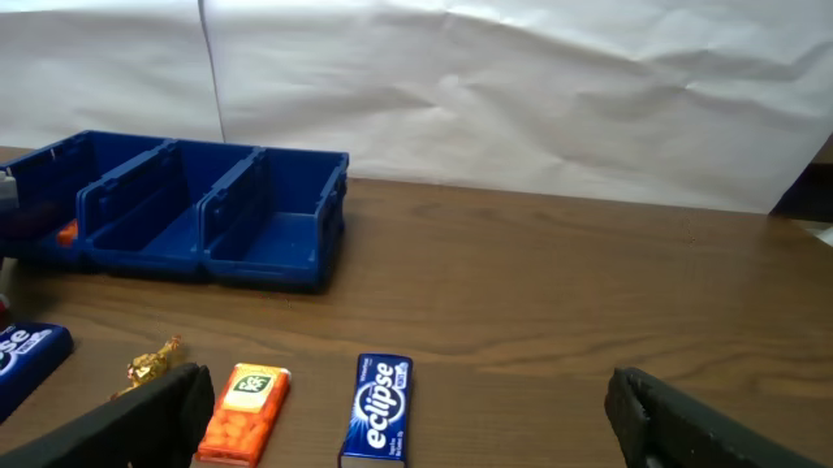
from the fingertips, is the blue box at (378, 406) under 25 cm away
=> yes
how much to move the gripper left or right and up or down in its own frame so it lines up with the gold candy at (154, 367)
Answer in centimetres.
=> left by 17.7 cm, down by 13.7 cm
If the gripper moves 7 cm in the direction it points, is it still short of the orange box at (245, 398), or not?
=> yes
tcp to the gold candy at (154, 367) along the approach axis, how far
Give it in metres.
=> ~0.132 m
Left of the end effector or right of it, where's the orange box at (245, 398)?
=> left
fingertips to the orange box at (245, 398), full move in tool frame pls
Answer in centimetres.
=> left by 10.7 cm, down by 13.9 cm, forward by 11.0 cm
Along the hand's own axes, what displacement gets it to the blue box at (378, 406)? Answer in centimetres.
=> left by 2.4 cm, down by 14.2 cm, forward by 10.8 cm
